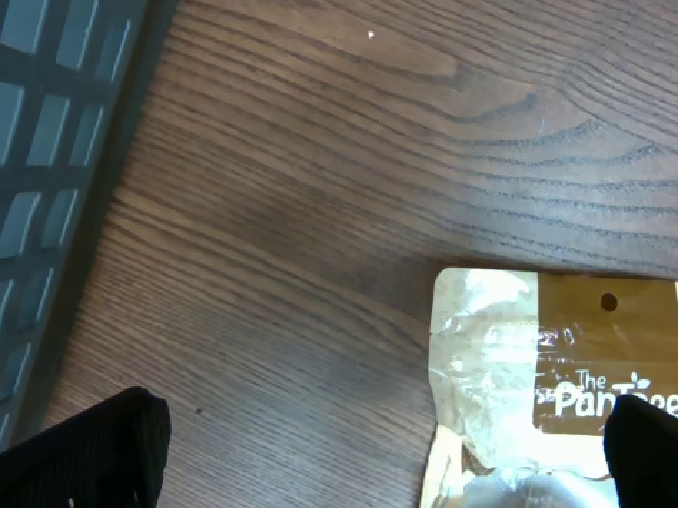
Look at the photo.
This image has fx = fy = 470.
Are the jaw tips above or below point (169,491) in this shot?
above
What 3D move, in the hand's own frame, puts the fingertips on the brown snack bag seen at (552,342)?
7.1 centimeters to the right, 4.4 centimeters down, 8.2 centimeters forward
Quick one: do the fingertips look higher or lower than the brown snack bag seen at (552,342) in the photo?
lower
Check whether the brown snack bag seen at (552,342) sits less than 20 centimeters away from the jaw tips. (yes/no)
yes
